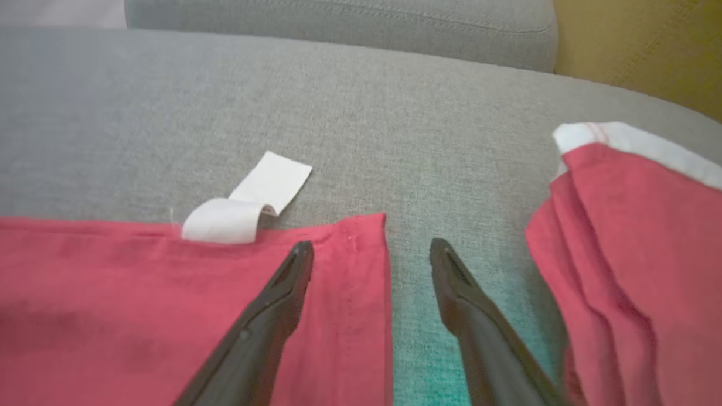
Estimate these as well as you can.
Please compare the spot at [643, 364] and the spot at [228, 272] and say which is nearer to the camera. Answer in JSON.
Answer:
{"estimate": "spot at [643, 364]"}
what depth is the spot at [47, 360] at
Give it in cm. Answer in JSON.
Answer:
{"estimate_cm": 8.2}
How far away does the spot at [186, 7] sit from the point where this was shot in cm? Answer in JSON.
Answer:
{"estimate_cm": 33.1}
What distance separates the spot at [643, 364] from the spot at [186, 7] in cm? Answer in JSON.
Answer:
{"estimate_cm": 45.6}
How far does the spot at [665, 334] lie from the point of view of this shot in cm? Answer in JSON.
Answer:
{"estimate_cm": 6.4}
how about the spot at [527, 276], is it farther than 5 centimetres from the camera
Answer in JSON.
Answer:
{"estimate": true}
